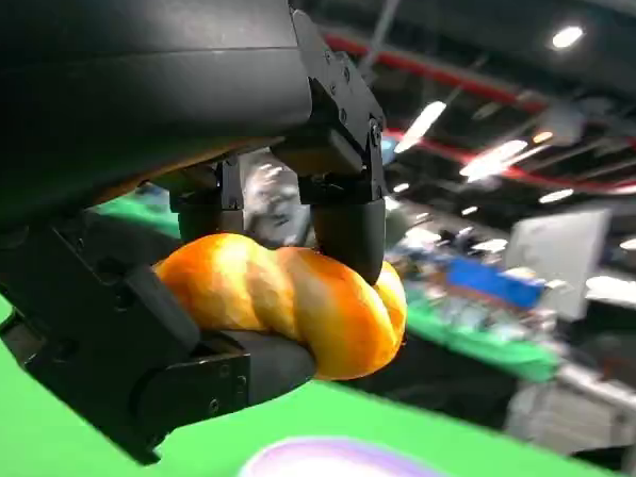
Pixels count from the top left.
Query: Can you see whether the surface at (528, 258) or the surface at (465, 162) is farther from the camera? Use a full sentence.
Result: Given the surface at (528, 258) and the surface at (465, 162), the farther one from the lens is the surface at (465, 162).
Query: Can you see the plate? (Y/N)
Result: Y
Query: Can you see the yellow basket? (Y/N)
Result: N
